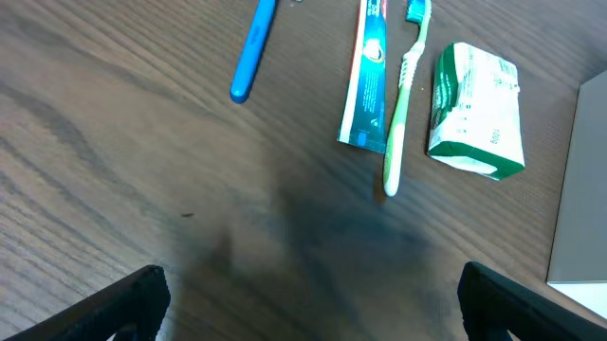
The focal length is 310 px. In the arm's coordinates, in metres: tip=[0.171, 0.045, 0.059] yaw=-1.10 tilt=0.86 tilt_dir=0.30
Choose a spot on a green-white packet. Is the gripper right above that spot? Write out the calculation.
Green-white packet: at (475, 143)
Spot straight below the gripper: (275, 286)
Offset right in the image ≈ 0.112 m
Offset up in the image ≈ 0.081 m
Image right, in the arm's axes = (cos(yaw), sin(yaw)) = (cos(-1.10), sin(-1.10)) = (0.454, -0.891)
Image up, in the arm's axes = (-sin(yaw), cos(yaw)) = (0.891, 0.454)
Move = offset right · image right + offset up · image up = 0.112 · (0.454, -0.891) + 0.081 · (0.891, 0.454) = (0.123, -0.063) m
New position = tip + move = (0.171, 0.045) + (0.123, -0.063) = (0.294, -0.018) m
Distance to move = √(0.123² + (-0.063)²) = 0.138 m
Lined up (within 0.02 m)? 0.138 ≥ 0.02, so no
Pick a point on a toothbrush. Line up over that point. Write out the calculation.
Toothbrush: at (391, 164)
Spot straight below the gripper: (275, 286)
Offset right in the image ≈ 0.067 m
Offset up in the image ≈ 0.072 m
Image right, in the arm's axes = (cos(yaw), sin(yaw)) = (cos(-1.10), sin(-1.10)) = (0.454, -0.891)
Image up, in the arm's axes = (-sin(yaw), cos(yaw)) = (0.891, 0.454)
Move = offset right · image right + offset up · image up = 0.067 · (0.454, -0.891) + 0.072 · (0.891, 0.454) = (0.095, -0.027) m
New position = tip + move = (0.171, 0.045) + (0.095, -0.027) = (0.266, 0.018) m
Distance to move = √(0.095² + (-0.027)²) = 0.099 m
Lined up before the move (within 0.02 m)? 0.099 ≥ 0.02, so no
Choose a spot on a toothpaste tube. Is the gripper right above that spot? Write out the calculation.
Toothpaste tube: at (363, 128)
Spot straight below the gripper: (275, 286)
Offset right in the image ≈ 0.051 m
Offset up in the image ≈ 0.096 m
Image right, in the arm's axes = (cos(yaw), sin(yaw)) = (cos(-1.10), sin(-1.10)) = (0.454, -0.891)
Image up, in the arm's axes = (-sin(yaw), cos(yaw)) = (0.891, 0.454)
Move = offset right · image right + offset up · image up = 0.051 · (0.454, -0.891) + 0.096 · (0.891, 0.454) = (0.109, -0.002) m
New position = tip + move = (0.171, 0.045) + (0.109, -0.002) = (0.280, 0.043) m
Distance to move = √(0.109² + (-0.002)²) = 0.109 m
Lined up (within 0.02 m)? 0.109 ≥ 0.02, so no
